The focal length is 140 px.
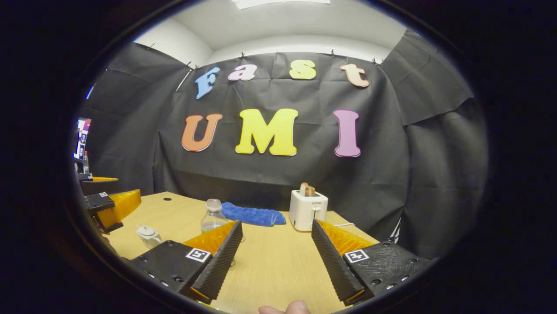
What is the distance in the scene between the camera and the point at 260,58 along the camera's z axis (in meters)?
0.92

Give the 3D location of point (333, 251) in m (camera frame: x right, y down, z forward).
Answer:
(0.040, 0.076, 0.076)

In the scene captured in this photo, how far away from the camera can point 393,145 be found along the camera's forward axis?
602 millimetres

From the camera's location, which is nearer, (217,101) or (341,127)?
(341,127)

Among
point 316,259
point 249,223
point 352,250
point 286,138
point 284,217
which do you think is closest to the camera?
point 352,250

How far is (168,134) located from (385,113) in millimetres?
1590

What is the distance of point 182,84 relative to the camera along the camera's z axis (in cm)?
97.9

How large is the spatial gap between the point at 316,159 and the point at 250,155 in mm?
359

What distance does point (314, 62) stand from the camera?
82.7cm

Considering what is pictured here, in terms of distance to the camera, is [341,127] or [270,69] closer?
[341,127]

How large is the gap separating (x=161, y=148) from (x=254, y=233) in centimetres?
103.5

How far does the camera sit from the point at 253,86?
0.86m

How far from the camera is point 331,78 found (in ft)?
2.53

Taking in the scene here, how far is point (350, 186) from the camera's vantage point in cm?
66.3

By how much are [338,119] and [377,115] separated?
10.73 inches

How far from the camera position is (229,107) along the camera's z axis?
853 millimetres

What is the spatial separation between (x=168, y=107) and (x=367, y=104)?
1.64 meters

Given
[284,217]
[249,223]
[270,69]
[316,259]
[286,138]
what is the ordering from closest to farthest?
[316,259] < [249,223] < [284,217] < [286,138] < [270,69]

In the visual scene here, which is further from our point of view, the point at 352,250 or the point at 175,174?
the point at 175,174

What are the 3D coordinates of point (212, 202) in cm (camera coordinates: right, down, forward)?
(-12.8, 9.0, 23.1)

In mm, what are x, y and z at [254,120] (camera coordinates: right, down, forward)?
(-152, -278, 804)

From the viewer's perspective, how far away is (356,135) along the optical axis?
0.66 metres

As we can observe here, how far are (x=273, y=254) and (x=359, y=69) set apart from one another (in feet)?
4.46
